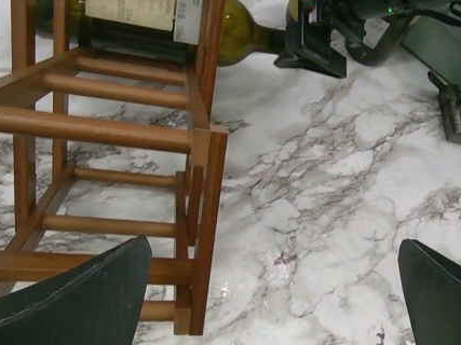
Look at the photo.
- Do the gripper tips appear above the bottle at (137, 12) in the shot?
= no
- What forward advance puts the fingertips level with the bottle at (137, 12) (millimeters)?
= 303
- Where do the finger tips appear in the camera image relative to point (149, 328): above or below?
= above
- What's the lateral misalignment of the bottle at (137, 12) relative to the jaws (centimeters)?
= left: 13.9
